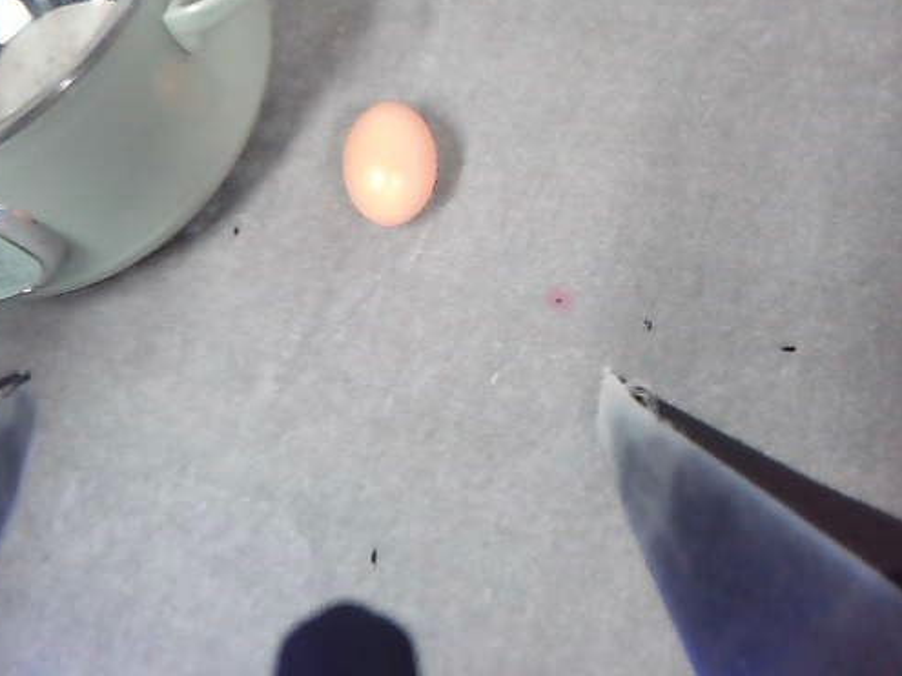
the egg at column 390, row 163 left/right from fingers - 2.4 cm right
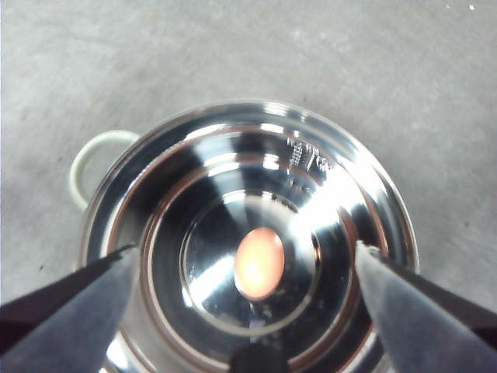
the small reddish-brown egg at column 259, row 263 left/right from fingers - 0.5 cm right
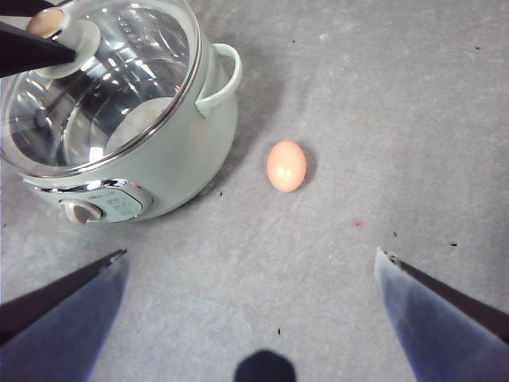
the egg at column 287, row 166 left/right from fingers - 2.8 cm right
